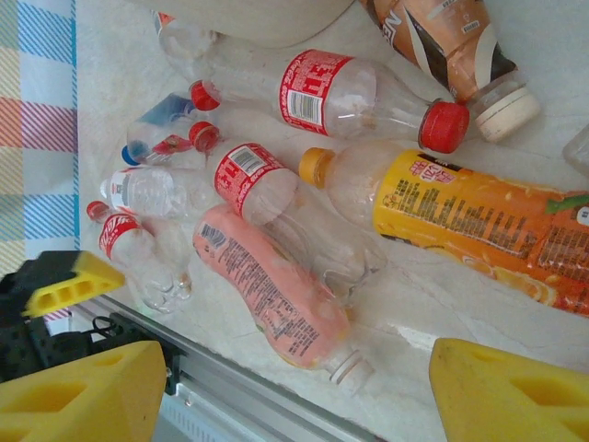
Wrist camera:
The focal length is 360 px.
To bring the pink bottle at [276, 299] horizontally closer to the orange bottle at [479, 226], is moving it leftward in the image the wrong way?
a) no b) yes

b)

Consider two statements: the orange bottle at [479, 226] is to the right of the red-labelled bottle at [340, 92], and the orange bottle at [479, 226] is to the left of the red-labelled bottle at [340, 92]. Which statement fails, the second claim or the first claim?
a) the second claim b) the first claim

a)

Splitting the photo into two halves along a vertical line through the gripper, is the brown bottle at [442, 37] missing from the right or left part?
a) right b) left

b)

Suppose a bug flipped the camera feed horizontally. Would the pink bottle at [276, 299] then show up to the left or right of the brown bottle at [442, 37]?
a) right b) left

a)

